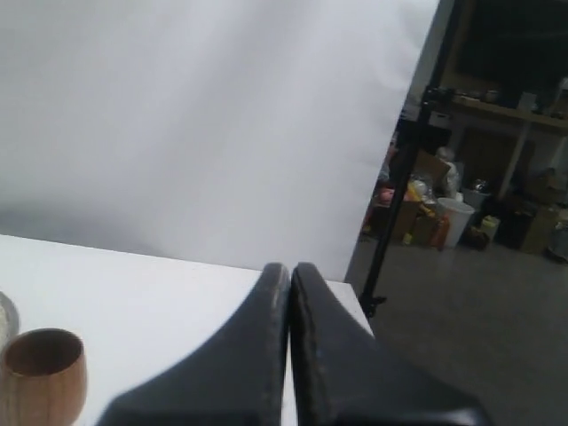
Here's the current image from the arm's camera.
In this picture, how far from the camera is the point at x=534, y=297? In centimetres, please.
The point at x=534, y=297 sits about 303.8 cm away.

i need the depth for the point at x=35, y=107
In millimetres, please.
Estimated at 681 mm.

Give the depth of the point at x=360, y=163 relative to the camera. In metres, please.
That's 0.735 m.

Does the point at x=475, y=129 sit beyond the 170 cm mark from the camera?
Yes

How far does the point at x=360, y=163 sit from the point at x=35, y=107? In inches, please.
roughly 20.6 in

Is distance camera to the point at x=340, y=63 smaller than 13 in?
No

